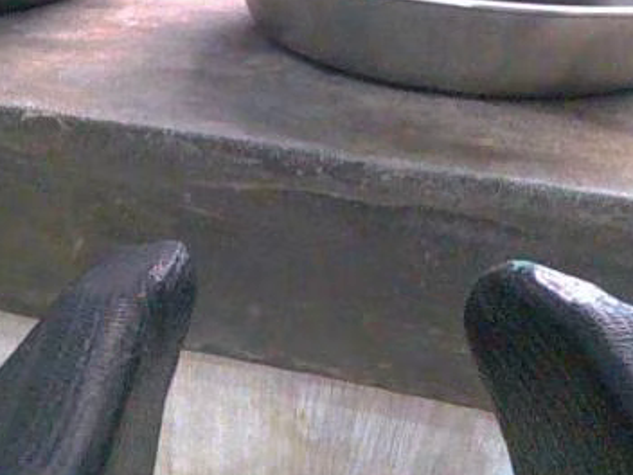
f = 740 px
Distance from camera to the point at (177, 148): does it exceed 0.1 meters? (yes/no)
yes

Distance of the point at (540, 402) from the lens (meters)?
0.084 meters

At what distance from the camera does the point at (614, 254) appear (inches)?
7.4 inches

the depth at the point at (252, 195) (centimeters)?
20.2 centimeters

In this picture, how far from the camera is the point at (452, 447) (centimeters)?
27.2 centimeters

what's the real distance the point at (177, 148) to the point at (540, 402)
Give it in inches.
5.5 inches

